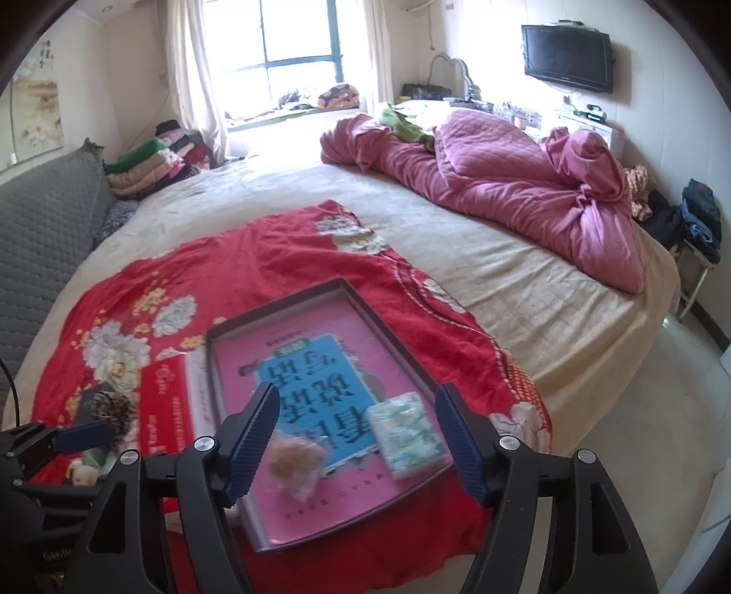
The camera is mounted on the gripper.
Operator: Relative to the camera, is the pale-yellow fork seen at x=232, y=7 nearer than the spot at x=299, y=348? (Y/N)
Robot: I can't find the pale-yellow fork in this picture.
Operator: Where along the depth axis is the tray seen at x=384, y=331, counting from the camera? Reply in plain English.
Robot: Along the camera's viewing axis, the tray seen at x=384, y=331 is 35.0 cm out.
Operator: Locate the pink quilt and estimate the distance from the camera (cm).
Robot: x=525, y=192, 54.0 cm
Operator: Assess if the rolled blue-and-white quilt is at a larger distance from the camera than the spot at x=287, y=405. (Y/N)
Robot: I'd need a view that shows the rolled blue-and-white quilt, and this one doesn't.
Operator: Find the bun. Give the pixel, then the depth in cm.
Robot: x=294, y=462, 22.0 cm
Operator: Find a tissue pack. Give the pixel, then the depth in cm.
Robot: x=406, y=433, 24.2 cm
